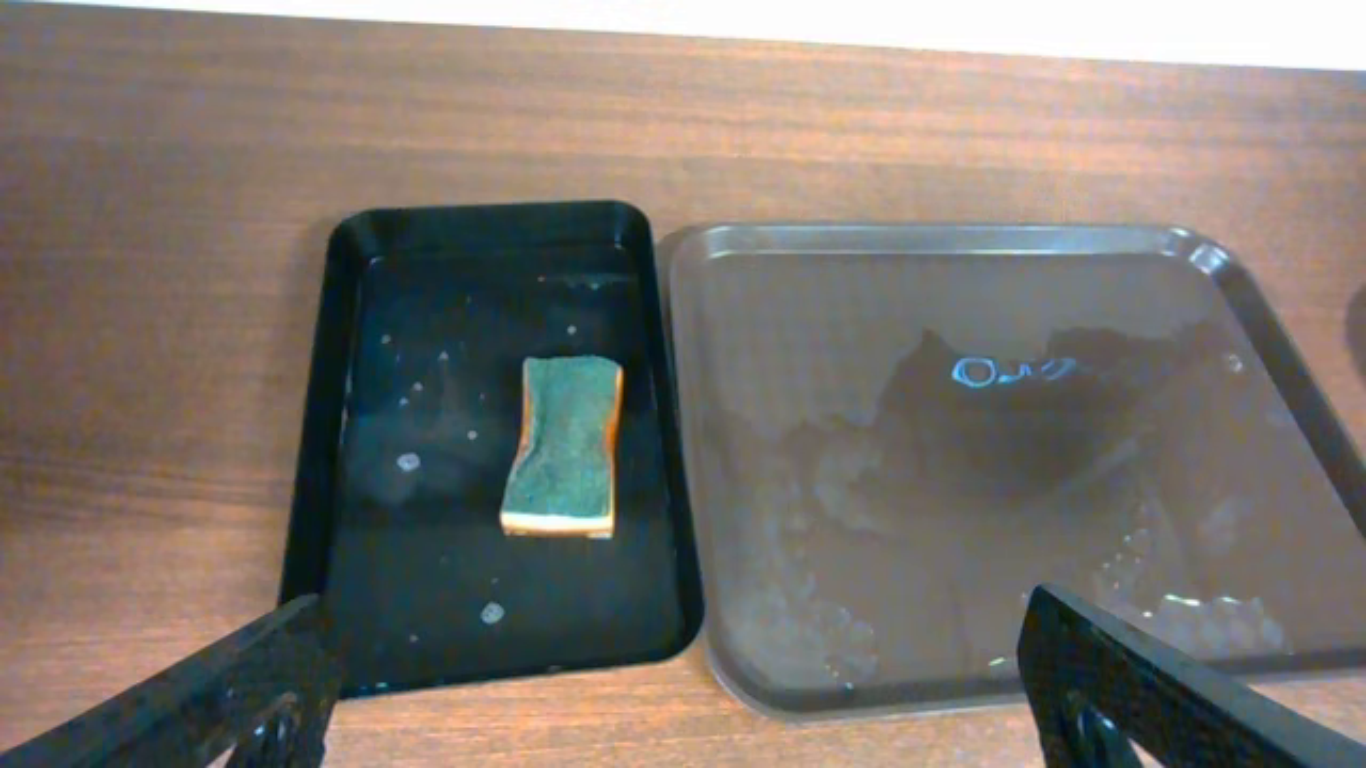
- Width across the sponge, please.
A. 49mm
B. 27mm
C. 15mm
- A
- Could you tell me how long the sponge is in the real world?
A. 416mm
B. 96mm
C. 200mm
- B
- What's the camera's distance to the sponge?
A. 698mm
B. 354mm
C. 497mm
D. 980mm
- B
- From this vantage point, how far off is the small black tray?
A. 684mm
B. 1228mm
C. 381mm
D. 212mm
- C
